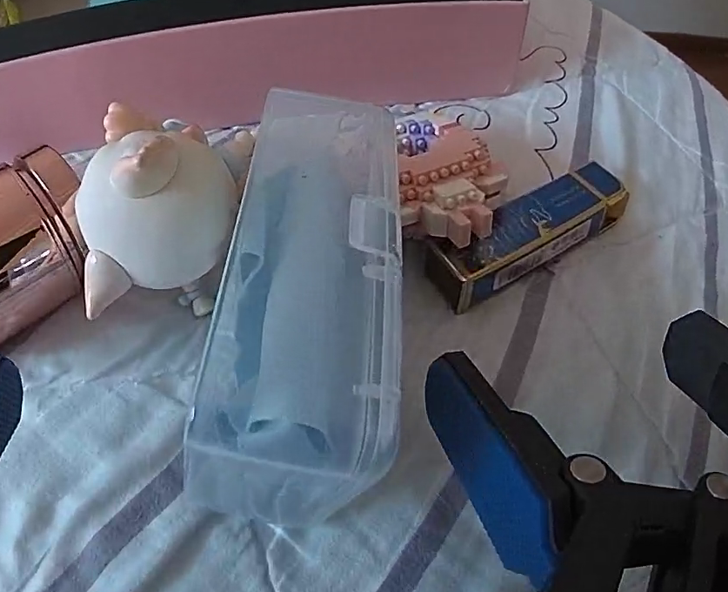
**What is the distance between the camera and the spot at (77, 200)? Tell me briefly.**
11.4 centimeters from the camera.

**What is the distance between the camera and the spot at (83, 555)? Tell me briefly.**
10.3 centimeters from the camera.

**What is the distance between the camera and the spot at (479, 17)? Tell me briefly.**
19.2 centimeters from the camera.

**What is the distance between the camera and the spot at (213, 43)? Tell me briefly.**
16.8 centimeters from the camera.

